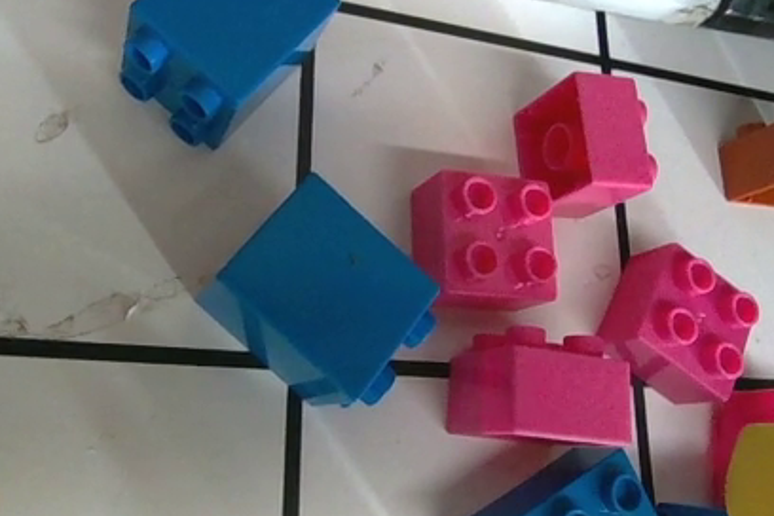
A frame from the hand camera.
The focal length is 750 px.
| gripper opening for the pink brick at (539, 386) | 23 mm. |
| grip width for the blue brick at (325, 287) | 38 mm. |
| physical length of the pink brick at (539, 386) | 42 mm. |
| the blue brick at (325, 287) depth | 156 mm. |
